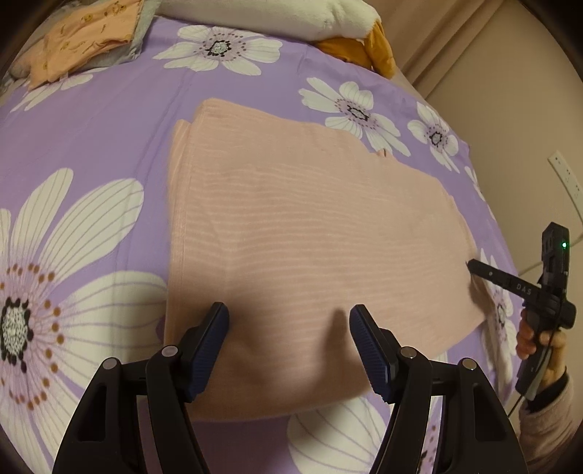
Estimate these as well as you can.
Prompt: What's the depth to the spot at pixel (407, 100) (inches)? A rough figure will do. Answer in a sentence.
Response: In camera coordinates, the spot at pixel (407, 100) has a depth of 16in.

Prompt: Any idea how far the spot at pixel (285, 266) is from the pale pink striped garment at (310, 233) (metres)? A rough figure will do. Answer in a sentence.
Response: The straight-line distance between the spot at pixel (285, 266) and the pale pink striped garment at (310, 233) is 0.03m.

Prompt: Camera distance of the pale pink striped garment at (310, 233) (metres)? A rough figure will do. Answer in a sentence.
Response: From the viewpoint of this photo, the pale pink striped garment at (310, 233) is 0.15m away.

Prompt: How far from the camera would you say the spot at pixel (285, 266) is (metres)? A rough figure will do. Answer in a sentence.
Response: Relative to the camera, the spot at pixel (285, 266) sits at a depth of 0.13m.

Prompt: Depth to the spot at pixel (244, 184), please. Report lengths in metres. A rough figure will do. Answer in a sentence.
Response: In camera coordinates, the spot at pixel (244, 184) has a depth of 0.15m.

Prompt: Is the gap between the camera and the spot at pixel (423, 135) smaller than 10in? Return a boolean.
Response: False

